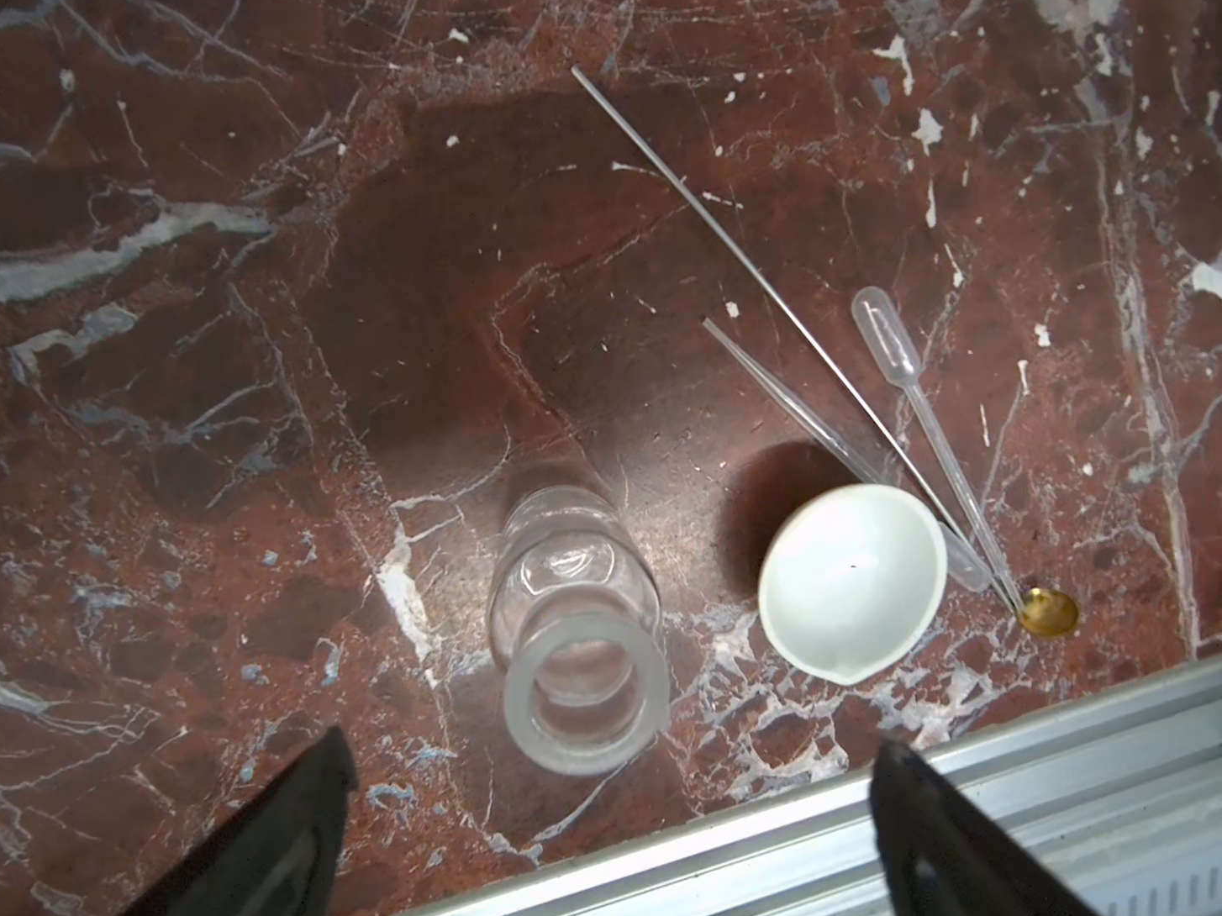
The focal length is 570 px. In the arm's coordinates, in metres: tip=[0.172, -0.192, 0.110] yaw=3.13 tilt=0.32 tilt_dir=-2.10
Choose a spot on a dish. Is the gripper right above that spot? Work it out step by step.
Dish: pixel (850, 592)
Spot straight below the gripper: (552, 552)
Gap right in the image: about 0.107 m
Gap up in the image: about -0.019 m
Image right, in the arm's axes = (cos(yaw), sin(yaw)) = (cos(3.13), sin(3.13)) = (-1.000, 0.012)
Image up, in the arm's axes = (-sin(yaw), cos(yaw)) = (-0.012, -1.000)
Move = gap right * image right + gap up * image up = 0.107 * (-1.000, 0.012) + (-0.019) * (-0.012, -1.000) = (-0.107, 0.020) m
Goal = tip + move = (0.172, -0.192) + (-0.107, 0.020) = (0.065, -0.172) m
Distance to move = sqrt((-0.107)^2 + 0.020^2) = 0.109 m
Lined up (within 0.02 m)? 0.109 >= 0.02, so no
